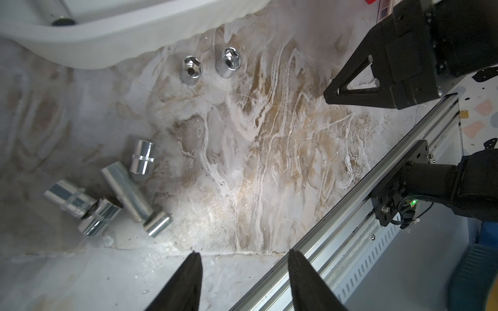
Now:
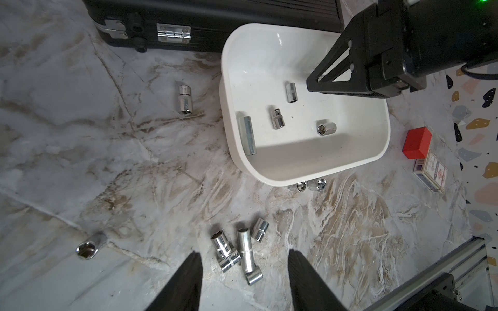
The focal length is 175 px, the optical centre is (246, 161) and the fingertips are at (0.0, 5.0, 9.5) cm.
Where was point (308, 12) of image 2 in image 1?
out of view
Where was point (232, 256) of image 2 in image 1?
[101, 209]
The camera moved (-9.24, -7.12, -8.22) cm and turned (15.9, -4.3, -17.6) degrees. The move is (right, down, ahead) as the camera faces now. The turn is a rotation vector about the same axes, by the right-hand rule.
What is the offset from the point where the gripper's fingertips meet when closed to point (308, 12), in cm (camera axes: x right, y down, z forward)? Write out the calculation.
Match in image 1: out of view, so can't triangulate
Estimated depth ≈ 21.8 cm
Right of the camera ≈ 7.7 cm
Down from the camera ≈ -17.4 cm
Offset = (right, down, depth) - fingertips = (7.7, -17.4, 21.8) - (0.0, 5.0, 9.5) = (7.7, -22.4, 12.3) cm
Would the fingertips close on that exact spot? no
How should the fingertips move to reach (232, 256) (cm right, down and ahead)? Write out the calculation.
Match in image 1: (101, 209)
Lens distortion: small
With the camera's turn undone = (101, 209) rotated by (-15.9, 4.3, 17.6) degrees = (96, 213)
Parallax in x = 96 - 232 = -136 px
Pixels from centre = 96 - 246 = -150 px
Depth = (focal length * move right - pixels from centre * move ahead) / parallax = (175 * (-9.24) - (-150) * (-8.22)) / (-136) = (-1617 - 1233) / (-136) = -2850 / (-136) = 21.0 cm
Right of the camera ≈ -1.6 cm
Down from the camera ≈ 10.6 cm
Offset = (right, down, depth) - fingertips = (-1.6, 10.6, 21.0) - (0.0, 5.0, 9.5) = (-1.6, 5.6, 11.5) cm
Would the fingertips close on that exact spot? no
